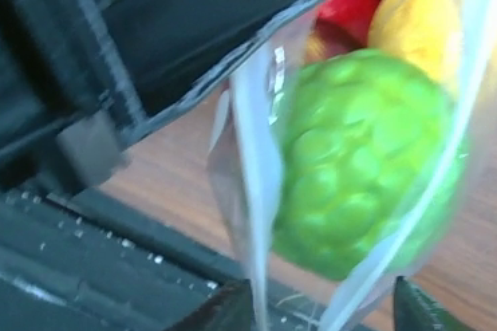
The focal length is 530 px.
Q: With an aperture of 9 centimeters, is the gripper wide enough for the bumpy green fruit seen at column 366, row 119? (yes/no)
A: yes
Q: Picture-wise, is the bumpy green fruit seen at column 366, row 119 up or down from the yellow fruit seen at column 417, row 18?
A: down
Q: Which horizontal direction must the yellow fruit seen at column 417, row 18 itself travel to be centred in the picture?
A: left
